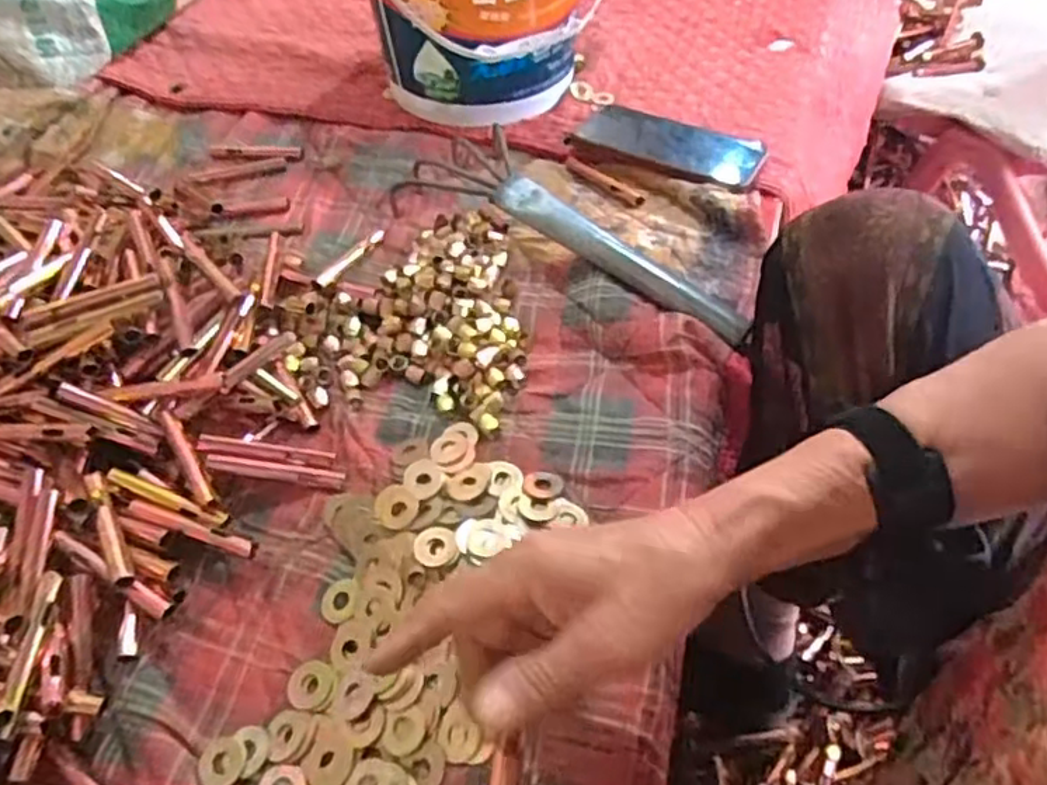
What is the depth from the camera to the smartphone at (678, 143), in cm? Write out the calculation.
Edge pixels: (578, 126), (760, 171)
True size across the line of sight ≈ 16.2 cm
Size in pixels = √((760 − 578)² + (171 − 126)²) = 187 px
Focal length ≈ 790 px
Depth = focal length × true size / size in pixels = 790 × 16.2 / 187 = 68.4 cm
